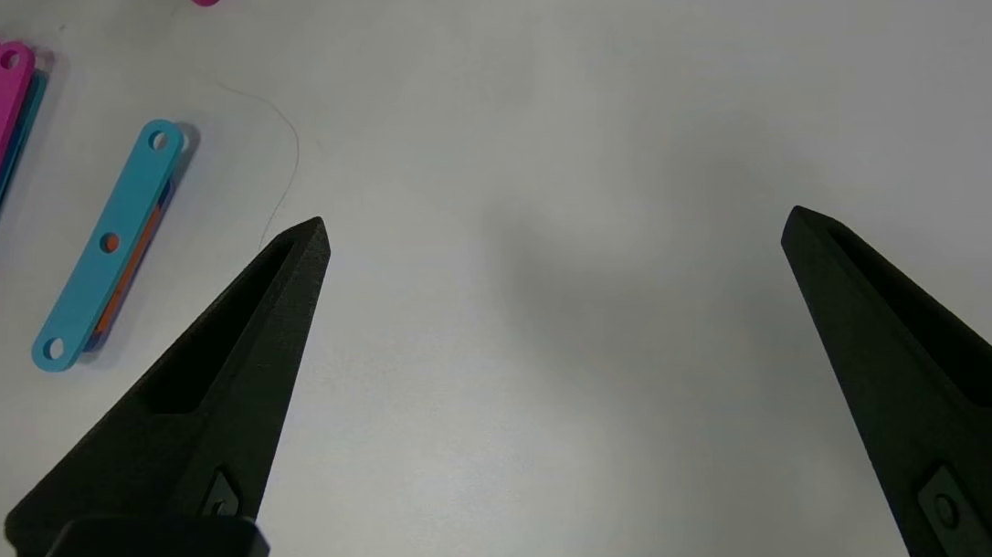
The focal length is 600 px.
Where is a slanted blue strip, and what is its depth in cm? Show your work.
Location: (89, 288)
Edge pixels: (47, 370), (172, 124)
Apparent size = √((172 - 47)² + (370 - 124)²) = 276 px
Real size ≈ 11.8 cm
Distance from the camera = focal length · real size / apparent size = 600 · 11.8 / 276 = 25.7 cm
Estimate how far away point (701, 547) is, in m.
0.225
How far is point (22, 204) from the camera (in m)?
0.280
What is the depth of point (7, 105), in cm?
27.4
